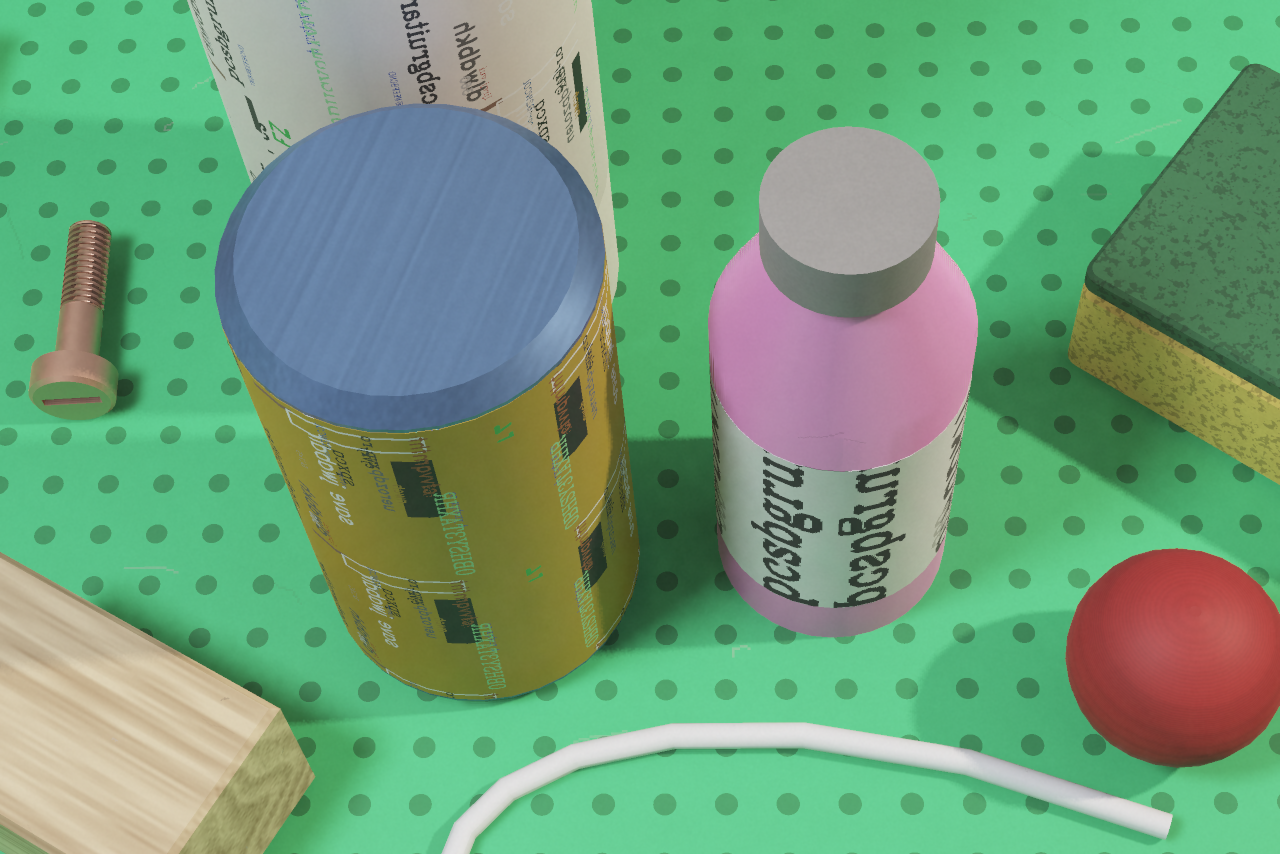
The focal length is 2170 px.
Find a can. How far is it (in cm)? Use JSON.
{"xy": [441, 391], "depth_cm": 34.7}
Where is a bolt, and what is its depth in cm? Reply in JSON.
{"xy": [79, 332], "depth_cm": 48.5}
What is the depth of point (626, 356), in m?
0.492
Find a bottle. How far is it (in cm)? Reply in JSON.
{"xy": [839, 387], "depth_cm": 37.4}
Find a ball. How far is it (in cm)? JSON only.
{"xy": [1176, 657], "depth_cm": 40.5}
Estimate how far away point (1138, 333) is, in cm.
45.7
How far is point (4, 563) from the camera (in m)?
0.429
